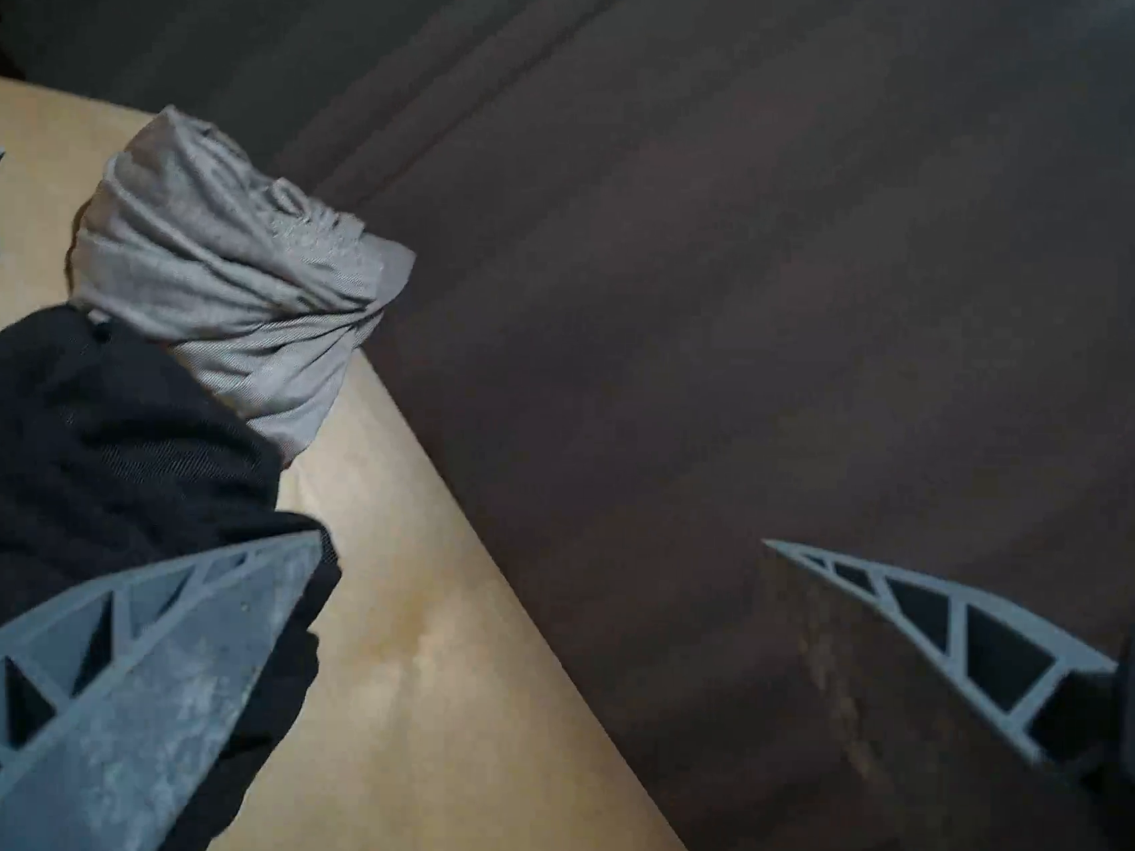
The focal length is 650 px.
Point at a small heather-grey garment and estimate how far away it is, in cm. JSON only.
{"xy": [226, 266], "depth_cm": 36.4}
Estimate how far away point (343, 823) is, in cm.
30.5
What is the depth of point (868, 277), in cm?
97.4
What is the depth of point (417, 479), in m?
0.55
